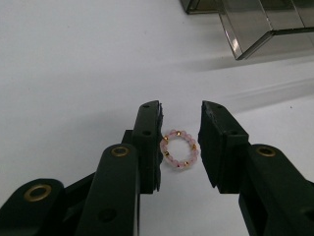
Report the depth value at pixel (239, 168). 3.1 inches
how far is pixel (281, 116) from pixel (52, 79) in real life 7.0 inches
how far away is pixel (281, 116) from the camera in this shot 6.9 inches
Camera-to-pixel (52, 79) range? 5.7 inches
How much more distant from the viewpoint is pixel (121, 92) than pixel (21, 180)? 1.2 inches
How long would a straight line from pixel (21, 180) to pixel (239, 168) be? 4.5 inches
